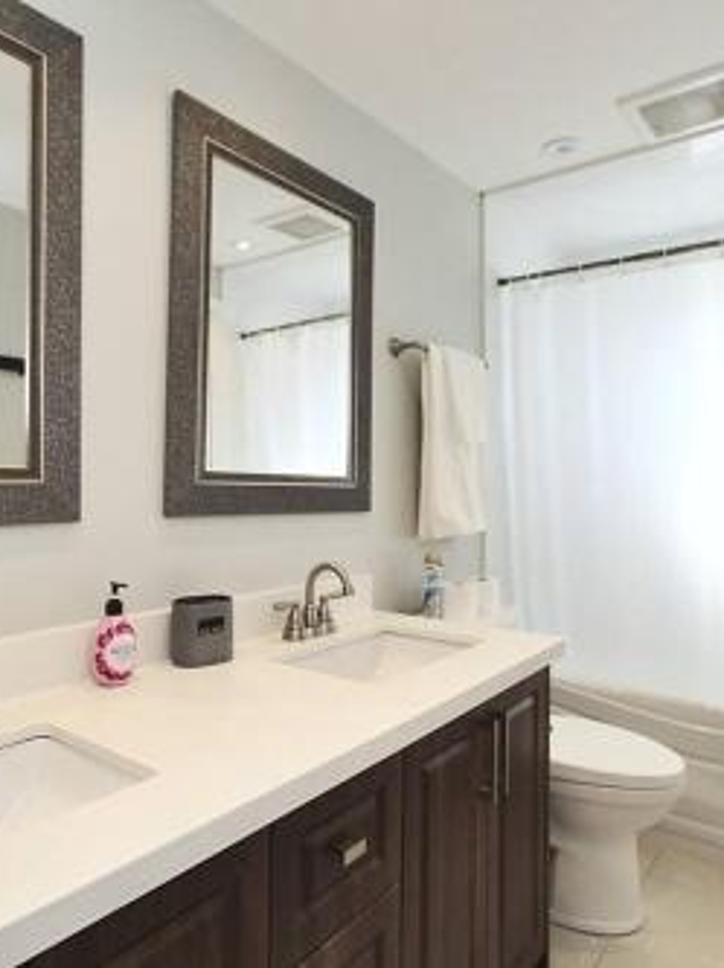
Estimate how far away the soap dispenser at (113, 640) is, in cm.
119.3
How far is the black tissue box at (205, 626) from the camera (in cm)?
132.7
